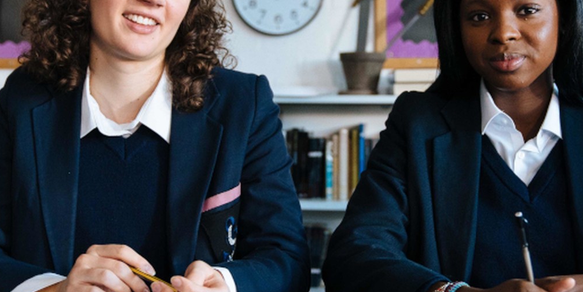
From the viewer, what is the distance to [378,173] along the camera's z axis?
52.7 inches

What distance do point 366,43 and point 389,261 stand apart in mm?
2112

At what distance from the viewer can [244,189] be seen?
136 centimetres

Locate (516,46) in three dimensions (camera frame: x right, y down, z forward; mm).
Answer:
(388, -170, 1256)

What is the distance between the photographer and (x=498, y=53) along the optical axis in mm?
1263

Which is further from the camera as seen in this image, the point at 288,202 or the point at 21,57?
the point at 21,57

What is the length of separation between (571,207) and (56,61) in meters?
0.98

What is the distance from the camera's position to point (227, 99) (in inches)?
55.2

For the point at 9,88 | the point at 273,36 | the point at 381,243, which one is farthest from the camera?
the point at 273,36

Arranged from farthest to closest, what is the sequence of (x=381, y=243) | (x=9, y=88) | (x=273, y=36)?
(x=273, y=36), (x=9, y=88), (x=381, y=243)

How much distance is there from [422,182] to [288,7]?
6.61ft

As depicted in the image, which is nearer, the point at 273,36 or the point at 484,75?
the point at 484,75

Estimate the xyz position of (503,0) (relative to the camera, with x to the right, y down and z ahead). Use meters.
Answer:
(0.37, -0.25, 1.26)

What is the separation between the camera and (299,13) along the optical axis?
3.18 meters

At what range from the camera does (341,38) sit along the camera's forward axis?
3163 millimetres

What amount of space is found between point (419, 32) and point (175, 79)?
1862 mm

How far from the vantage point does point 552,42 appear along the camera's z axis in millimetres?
1279

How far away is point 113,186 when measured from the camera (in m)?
1.36

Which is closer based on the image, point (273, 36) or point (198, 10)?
point (198, 10)

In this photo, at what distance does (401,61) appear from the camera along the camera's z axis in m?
3.11

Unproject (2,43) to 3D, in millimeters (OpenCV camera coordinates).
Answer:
(-1244, -447, 3330)

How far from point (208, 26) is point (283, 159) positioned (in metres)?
0.35

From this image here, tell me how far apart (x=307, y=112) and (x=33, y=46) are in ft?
5.94
